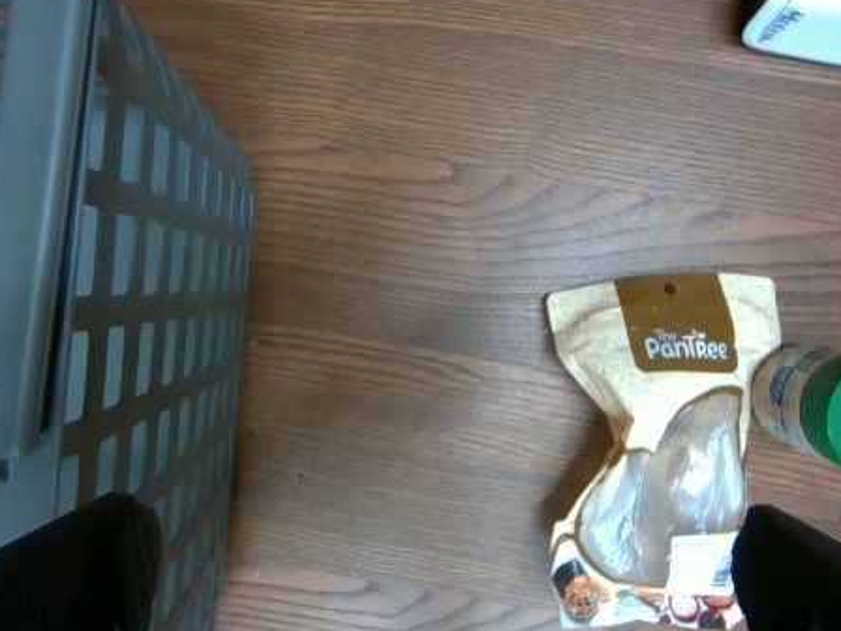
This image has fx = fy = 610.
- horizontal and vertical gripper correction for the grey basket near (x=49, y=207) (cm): 8.6 left; 3.5 up
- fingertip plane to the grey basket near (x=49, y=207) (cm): 6.0
